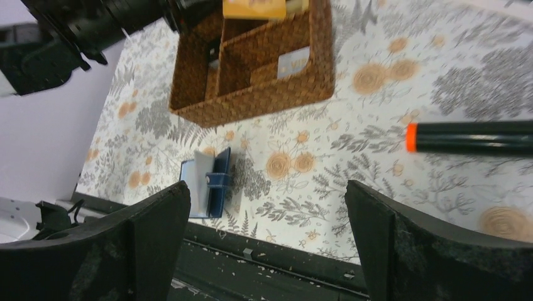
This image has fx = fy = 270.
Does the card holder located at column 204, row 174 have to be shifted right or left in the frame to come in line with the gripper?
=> Right
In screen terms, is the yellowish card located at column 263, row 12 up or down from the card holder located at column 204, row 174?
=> Up
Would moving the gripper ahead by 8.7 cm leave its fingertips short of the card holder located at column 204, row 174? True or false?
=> True
